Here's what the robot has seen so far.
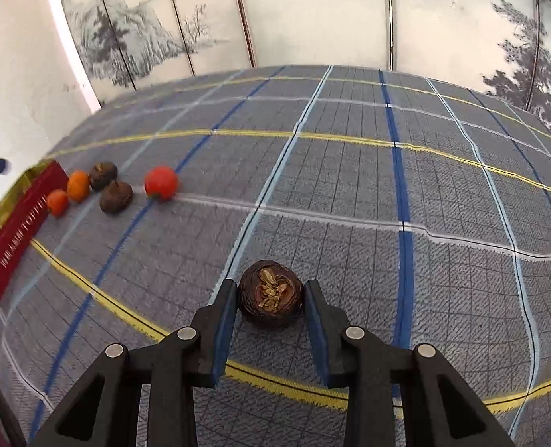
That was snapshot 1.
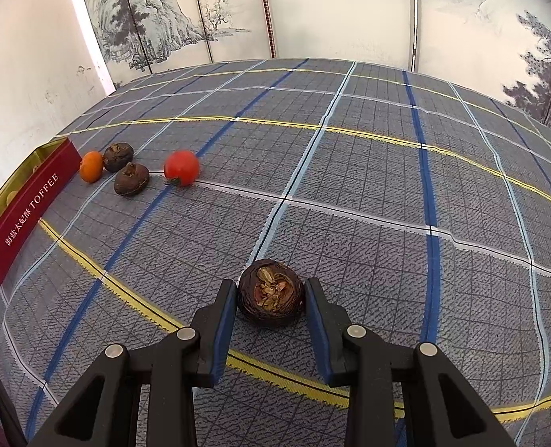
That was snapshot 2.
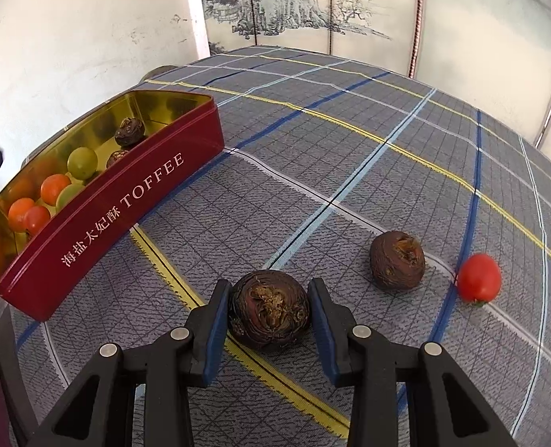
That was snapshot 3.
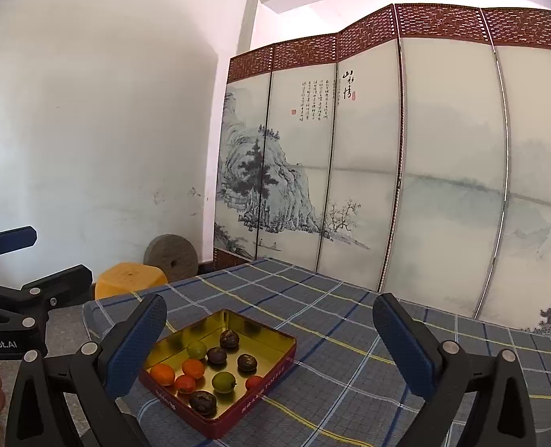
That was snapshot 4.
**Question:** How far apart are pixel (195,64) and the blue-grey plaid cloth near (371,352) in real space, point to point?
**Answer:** 2.145 metres

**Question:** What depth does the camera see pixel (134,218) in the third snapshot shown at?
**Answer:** 0.160 metres

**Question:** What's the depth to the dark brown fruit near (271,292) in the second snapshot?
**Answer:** 0.103 metres

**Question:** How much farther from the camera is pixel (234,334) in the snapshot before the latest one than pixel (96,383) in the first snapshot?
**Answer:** 0.057 metres

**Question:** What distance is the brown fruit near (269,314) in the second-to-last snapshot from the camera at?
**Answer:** 0.098 metres

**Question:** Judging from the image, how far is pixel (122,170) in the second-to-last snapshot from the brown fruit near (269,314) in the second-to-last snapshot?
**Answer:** 0.129 metres

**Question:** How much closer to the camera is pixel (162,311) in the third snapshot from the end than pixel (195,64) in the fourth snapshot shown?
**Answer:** 1.495 metres

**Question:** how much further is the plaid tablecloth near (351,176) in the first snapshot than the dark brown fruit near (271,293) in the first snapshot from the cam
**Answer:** 0.088 metres

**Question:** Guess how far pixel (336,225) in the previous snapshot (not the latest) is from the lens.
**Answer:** 0.156 metres

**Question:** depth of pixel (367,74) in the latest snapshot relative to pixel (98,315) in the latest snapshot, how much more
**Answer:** 0.622 metres

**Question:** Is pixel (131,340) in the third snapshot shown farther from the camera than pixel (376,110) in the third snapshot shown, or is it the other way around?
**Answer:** pixel (376,110) in the third snapshot shown

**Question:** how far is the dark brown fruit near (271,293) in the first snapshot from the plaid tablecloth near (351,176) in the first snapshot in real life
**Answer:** 0.129 metres

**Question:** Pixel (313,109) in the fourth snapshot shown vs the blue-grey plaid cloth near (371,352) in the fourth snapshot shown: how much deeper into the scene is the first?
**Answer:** 0.938 metres

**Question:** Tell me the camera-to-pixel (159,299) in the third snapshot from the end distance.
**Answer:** 0.133 metres

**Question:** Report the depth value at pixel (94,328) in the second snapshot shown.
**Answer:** 0.120 metres

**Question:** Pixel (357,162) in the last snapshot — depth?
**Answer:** 1.180 metres

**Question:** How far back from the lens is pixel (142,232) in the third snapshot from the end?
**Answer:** 0.170 metres

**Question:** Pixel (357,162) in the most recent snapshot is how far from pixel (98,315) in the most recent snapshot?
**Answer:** 1.225 metres

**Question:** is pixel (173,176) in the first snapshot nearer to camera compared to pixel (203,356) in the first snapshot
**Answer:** no

